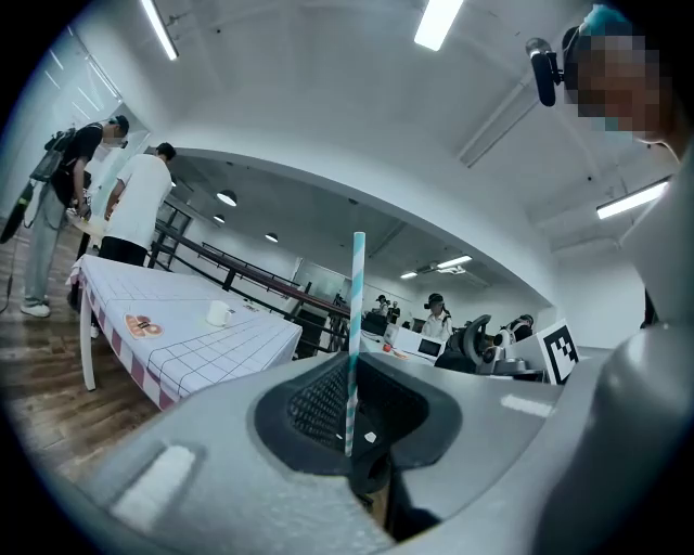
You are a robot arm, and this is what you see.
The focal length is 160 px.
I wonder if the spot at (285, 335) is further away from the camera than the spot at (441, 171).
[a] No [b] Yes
a
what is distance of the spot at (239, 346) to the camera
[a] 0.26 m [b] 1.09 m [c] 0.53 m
c
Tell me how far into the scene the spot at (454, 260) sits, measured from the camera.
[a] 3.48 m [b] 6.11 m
a
